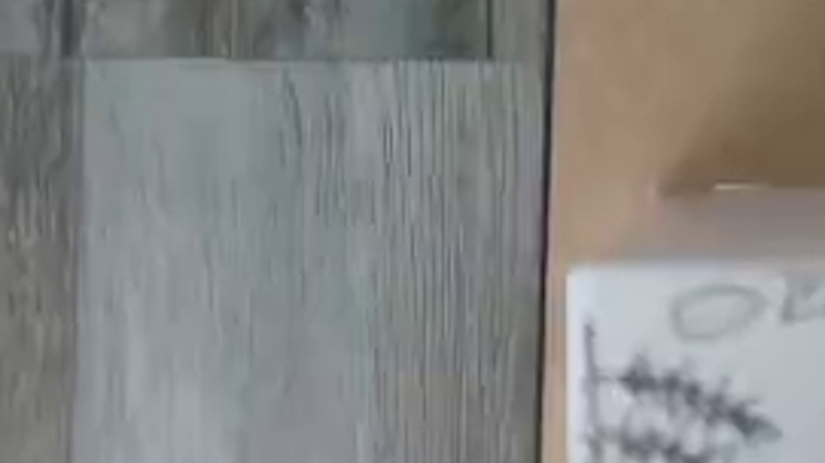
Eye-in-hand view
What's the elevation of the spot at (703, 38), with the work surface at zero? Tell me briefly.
It's 0.000 m up.
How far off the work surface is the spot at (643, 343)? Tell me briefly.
Its height is 0.183 m.
